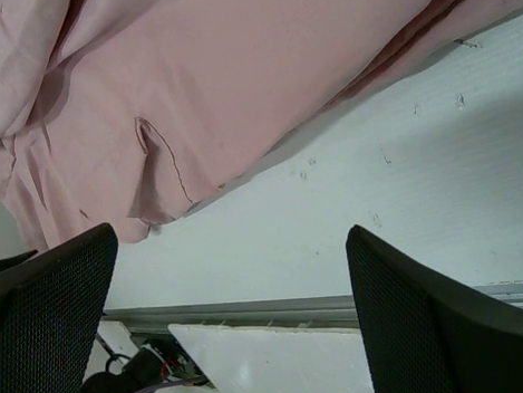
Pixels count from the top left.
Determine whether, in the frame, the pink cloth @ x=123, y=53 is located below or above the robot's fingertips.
above
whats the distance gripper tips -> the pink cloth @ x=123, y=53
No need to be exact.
0.22 m
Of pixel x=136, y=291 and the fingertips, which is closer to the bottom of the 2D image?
pixel x=136, y=291
